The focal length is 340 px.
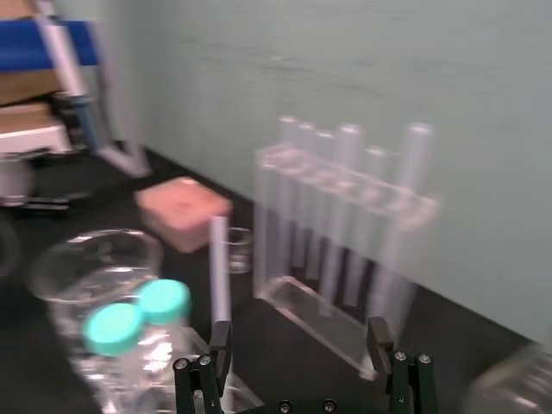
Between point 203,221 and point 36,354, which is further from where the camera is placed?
point 203,221

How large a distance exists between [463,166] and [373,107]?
20.3cm

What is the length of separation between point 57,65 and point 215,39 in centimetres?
46.4

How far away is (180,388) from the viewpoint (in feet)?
0.47

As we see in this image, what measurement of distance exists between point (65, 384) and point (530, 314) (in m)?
0.72

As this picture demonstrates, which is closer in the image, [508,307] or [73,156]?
[73,156]

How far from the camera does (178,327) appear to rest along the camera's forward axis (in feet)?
0.82

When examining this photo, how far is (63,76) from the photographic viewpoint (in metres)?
0.54

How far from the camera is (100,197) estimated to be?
23.76 inches

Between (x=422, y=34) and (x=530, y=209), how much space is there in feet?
1.11

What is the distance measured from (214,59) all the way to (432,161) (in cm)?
64.5

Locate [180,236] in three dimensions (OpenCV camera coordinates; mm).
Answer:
(-136, 33, 467)

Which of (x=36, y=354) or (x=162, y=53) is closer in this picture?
(x=36, y=354)

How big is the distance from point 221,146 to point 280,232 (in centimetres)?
75.0

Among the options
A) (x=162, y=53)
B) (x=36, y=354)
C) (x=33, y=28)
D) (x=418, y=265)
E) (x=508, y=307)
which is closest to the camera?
(x=36, y=354)

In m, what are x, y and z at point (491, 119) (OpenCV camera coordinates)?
(0.340, -0.149, 0.540)

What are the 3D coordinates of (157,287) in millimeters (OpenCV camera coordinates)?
(-92, 57, 255)

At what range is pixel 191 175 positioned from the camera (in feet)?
2.27

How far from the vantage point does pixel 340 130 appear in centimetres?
74.4

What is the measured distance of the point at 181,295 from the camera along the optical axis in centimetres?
25.2

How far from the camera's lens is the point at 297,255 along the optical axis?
48.2cm

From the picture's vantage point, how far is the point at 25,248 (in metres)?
0.48

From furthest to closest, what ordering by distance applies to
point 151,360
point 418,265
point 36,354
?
point 418,265, point 36,354, point 151,360
